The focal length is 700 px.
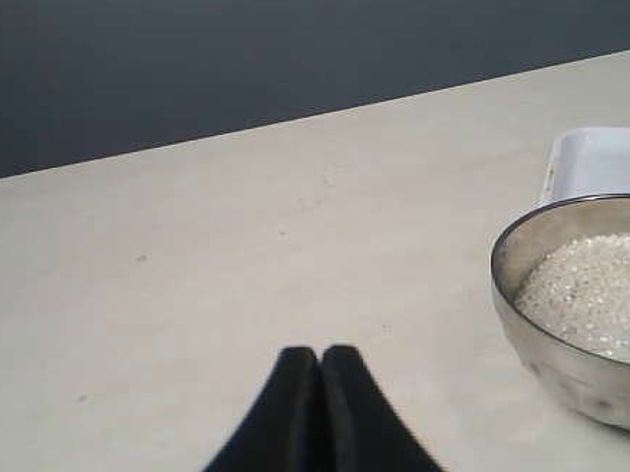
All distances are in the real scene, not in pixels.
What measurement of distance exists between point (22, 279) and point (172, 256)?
111 millimetres

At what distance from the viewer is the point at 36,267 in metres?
0.53

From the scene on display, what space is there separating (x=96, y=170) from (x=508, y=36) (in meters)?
0.60

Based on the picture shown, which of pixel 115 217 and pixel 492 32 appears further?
pixel 492 32

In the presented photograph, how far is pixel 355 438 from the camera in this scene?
88 mm

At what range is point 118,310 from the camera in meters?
0.47

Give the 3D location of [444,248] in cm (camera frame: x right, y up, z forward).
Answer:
(8.9, -0.9, 48.8)

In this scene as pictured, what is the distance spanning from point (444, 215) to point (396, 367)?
0.17 metres

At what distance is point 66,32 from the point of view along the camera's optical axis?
0.84m

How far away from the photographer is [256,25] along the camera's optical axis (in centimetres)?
88.0

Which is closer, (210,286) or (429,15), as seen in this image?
(210,286)

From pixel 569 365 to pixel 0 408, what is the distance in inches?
12.16

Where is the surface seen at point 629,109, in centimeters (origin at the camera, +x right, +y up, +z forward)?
(28.6, 11.5, 64.6)

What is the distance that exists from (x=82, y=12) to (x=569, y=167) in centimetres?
58.7

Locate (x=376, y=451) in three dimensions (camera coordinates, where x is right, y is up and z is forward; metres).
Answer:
(0.007, -0.025, 0.084)

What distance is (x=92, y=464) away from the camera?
365 millimetres

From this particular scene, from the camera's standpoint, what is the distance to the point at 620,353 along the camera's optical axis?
13.99 inches

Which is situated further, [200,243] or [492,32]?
[492,32]

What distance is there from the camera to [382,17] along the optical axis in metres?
0.92

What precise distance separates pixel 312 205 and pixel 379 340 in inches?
6.78

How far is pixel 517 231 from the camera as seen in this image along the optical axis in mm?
399

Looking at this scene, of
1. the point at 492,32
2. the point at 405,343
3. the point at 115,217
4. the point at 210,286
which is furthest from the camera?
the point at 492,32

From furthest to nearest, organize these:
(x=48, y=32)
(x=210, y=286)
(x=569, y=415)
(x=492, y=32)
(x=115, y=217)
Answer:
(x=492, y=32) > (x=48, y=32) > (x=115, y=217) > (x=210, y=286) > (x=569, y=415)
